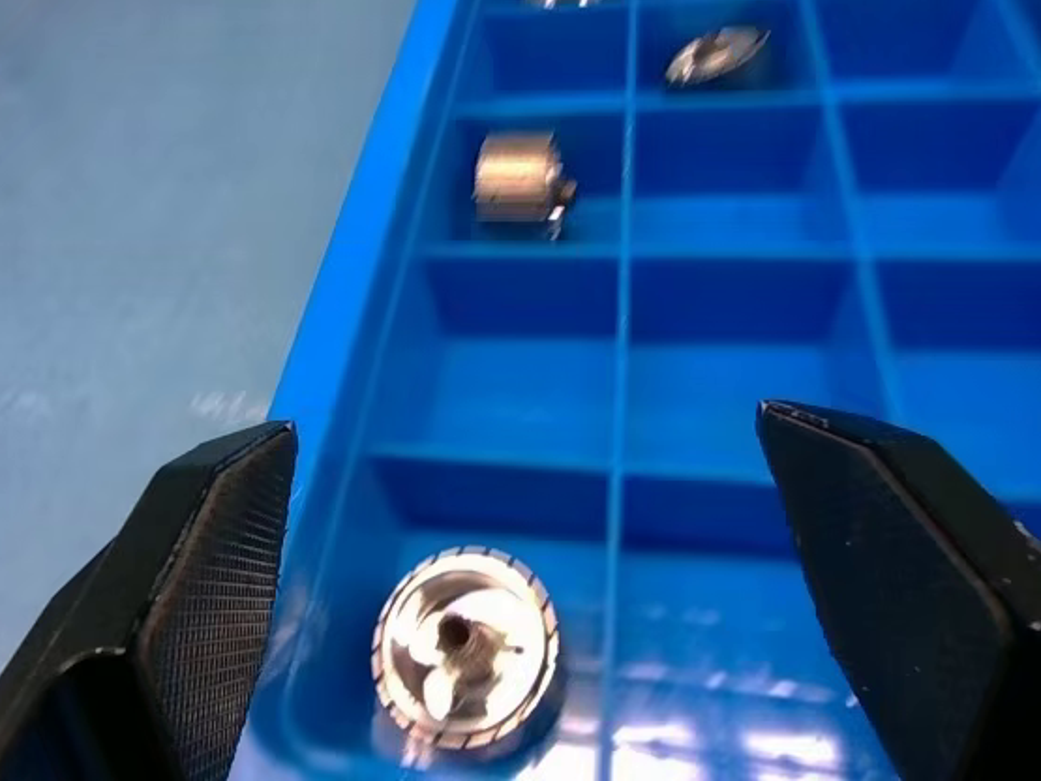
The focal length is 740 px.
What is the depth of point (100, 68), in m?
0.340
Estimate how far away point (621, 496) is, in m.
0.151
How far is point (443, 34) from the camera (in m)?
0.213
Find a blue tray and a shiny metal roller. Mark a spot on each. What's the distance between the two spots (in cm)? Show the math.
Blue tray: pixel (741, 207), depth ~ 22.0 cm
Shiny metal roller: pixel (466, 639), depth ~ 14.3 cm
Gap in the image plane ~ 12.9 cm
Depth gap = 22.0 - 14.3 = 7.7 cm
Distance = sqrt(gap in the image plane**2 + depth gap**2) = sqrt(12.9**2 + 7.7**2) = 15.0 cm
